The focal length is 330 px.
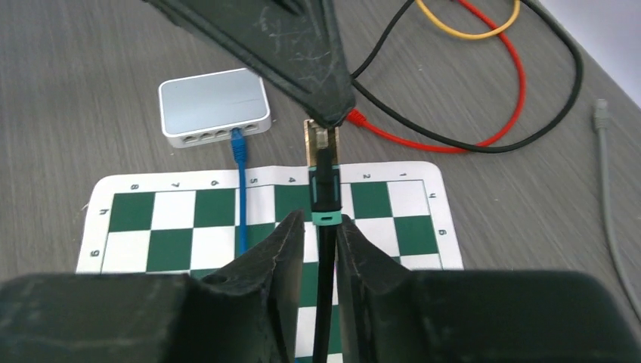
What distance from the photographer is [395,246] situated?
301 mm

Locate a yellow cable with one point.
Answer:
(470, 36)

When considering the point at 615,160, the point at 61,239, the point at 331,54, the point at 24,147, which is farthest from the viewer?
the point at 615,160

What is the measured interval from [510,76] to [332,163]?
1.248ft

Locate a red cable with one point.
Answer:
(441,149)

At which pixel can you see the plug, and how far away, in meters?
(325, 185), 0.118 meters

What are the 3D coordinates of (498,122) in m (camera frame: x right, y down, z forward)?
(0.199, -0.068, 0.367)

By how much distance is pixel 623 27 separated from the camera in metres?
0.398

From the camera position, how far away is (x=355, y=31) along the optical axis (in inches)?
16.13

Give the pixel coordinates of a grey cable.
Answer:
[605, 184]

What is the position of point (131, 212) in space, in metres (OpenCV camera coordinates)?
(-0.174, 0.027, 0.296)

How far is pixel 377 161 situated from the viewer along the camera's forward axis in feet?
1.103

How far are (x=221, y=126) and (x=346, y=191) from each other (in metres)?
0.136

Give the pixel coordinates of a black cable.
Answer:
(325, 302)

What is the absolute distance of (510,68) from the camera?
0.402 m

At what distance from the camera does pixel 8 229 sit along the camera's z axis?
0.932ft

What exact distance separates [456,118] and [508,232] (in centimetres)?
13.4

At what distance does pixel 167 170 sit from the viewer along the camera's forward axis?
0.316m

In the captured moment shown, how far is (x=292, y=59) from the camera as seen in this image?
106mm

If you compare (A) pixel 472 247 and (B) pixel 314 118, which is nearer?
(B) pixel 314 118

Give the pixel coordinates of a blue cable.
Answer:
[240, 197]

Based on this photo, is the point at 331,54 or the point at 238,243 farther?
the point at 238,243

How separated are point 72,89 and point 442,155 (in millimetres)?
401
